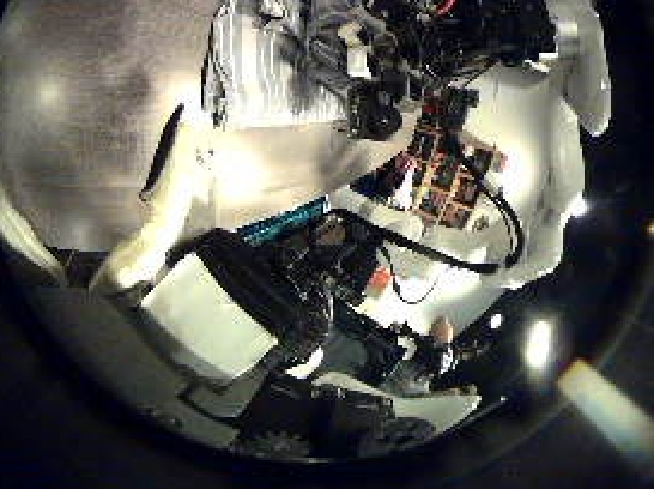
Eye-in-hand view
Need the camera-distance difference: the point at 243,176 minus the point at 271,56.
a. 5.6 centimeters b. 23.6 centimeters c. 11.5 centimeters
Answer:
c.
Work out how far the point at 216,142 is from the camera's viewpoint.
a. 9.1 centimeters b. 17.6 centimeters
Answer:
b.
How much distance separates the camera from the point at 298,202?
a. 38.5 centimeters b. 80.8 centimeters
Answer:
a.
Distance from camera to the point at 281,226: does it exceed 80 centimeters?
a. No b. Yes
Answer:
a.
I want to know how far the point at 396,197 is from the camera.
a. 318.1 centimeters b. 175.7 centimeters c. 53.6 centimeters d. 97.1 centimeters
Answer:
b.
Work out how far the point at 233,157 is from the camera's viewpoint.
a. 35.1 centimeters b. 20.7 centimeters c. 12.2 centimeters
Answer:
b.
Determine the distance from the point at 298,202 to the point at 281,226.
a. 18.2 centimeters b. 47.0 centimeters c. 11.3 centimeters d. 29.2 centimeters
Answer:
a.
